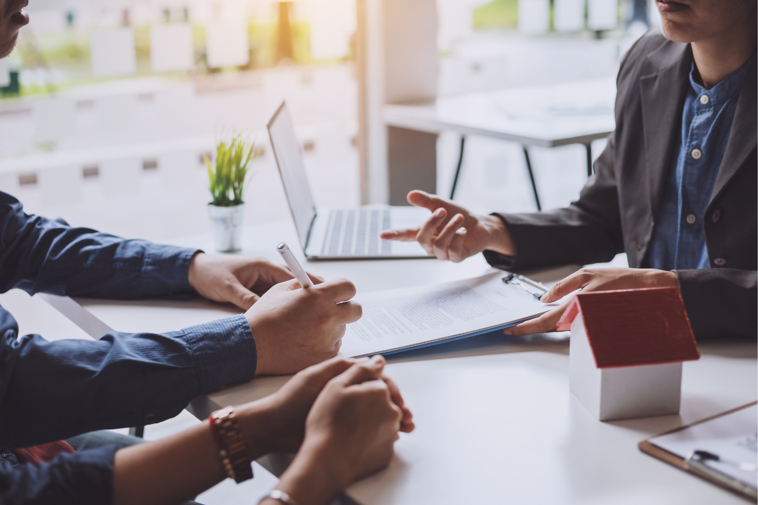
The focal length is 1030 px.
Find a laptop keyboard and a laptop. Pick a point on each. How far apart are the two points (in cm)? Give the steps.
Laptop keyboard: at (357, 232), depth ~ 162.2 cm
Laptop: at (336, 222), depth ~ 168.5 cm
Gap across the image ~ 3.9 cm
Depth gap = 168.5 - 162.2 = 6.3 cm
Straight-line distance = sqrt(gap across the image**2 + depth gap**2) = sqrt(3.9**2 + 6.3**2) = 7.4 cm
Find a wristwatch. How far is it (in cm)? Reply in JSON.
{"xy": [230, 444], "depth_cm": 98.5}
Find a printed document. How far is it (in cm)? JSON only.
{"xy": [437, 314], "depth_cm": 122.3}
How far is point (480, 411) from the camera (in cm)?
103.6
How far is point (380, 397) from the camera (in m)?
0.968
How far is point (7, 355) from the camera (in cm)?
107.0
